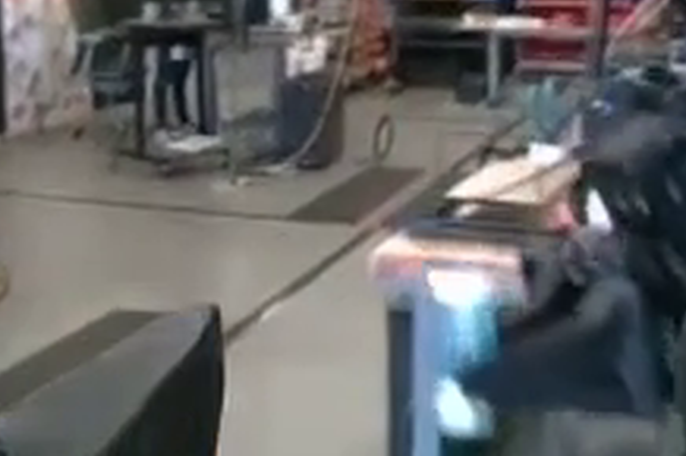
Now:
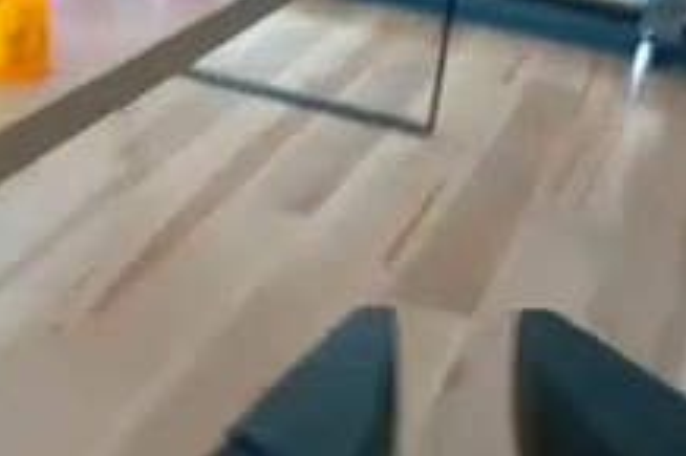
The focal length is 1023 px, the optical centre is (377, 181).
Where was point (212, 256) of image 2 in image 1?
out of view
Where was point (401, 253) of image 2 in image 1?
out of view
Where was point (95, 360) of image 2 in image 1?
out of view
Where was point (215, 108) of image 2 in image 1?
out of view
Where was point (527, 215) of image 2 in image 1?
out of view
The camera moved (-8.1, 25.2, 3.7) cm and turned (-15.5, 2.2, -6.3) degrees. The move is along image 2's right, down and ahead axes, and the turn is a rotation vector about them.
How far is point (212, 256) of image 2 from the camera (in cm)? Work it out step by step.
Same point in image 1: out of view, so can't triangulate
Estimated depth ≈ 44.6 cm
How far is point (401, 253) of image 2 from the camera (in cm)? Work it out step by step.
Same point in image 1: out of view, so can't triangulate
Estimated depth ≈ 46.6 cm
